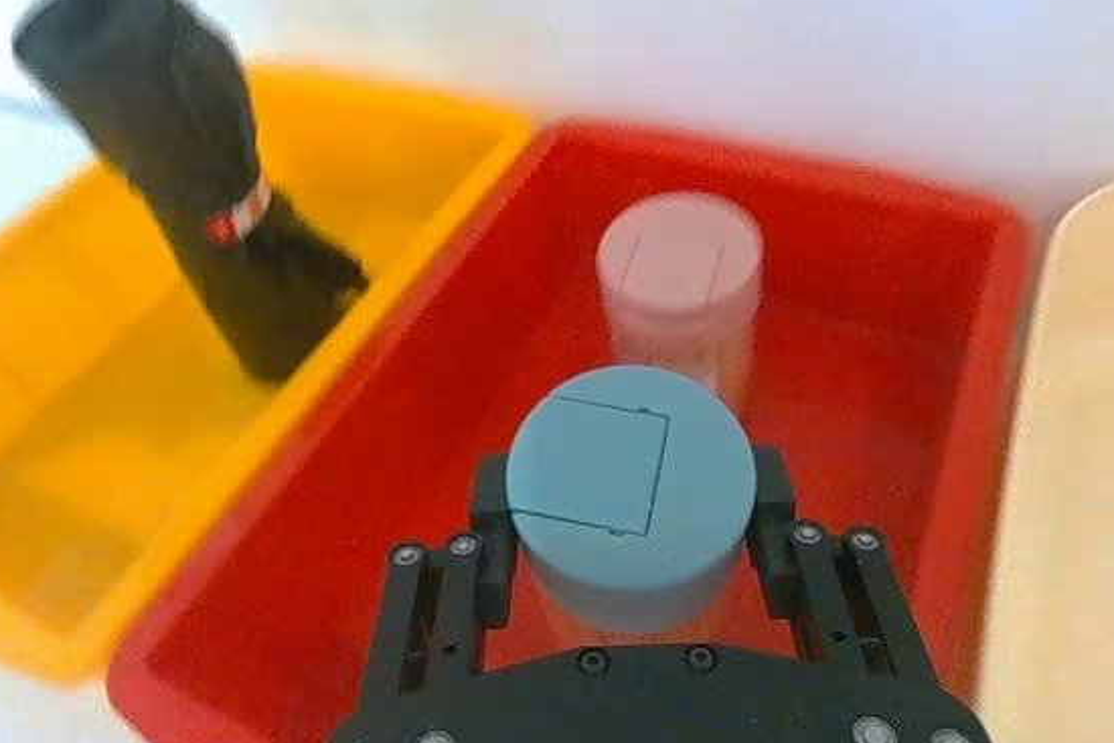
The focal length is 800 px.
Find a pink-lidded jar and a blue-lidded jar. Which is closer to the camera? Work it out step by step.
Pink-lidded jar: pixel (681, 278), depth ≈ 23.6 cm
Blue-lidded jar: pixel (616, 470), depth ≈ 14.1 cm
Depths: 14.1 < 23.6
Closer to the camera: blue-lidded jar
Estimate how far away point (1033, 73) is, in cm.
25.8
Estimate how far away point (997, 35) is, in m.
0.254
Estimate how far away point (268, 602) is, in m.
0.223
